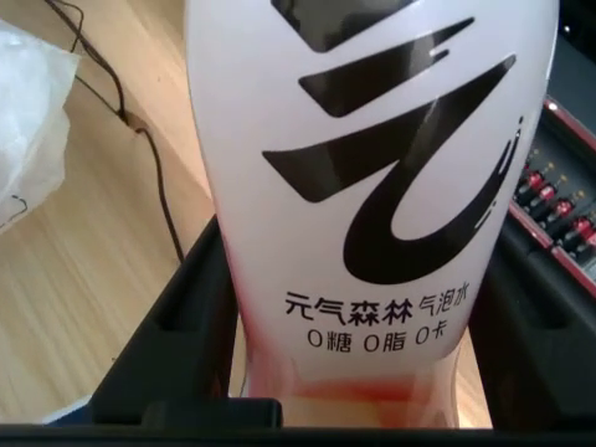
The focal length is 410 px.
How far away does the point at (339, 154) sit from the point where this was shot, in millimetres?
60 millimetres
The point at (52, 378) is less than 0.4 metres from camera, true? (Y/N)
Y
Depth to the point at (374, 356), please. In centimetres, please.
8.2 centimetres
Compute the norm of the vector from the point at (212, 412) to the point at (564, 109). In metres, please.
2.020 metres
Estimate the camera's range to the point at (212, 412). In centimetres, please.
6.1 centimetres
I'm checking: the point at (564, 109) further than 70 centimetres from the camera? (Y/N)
Y
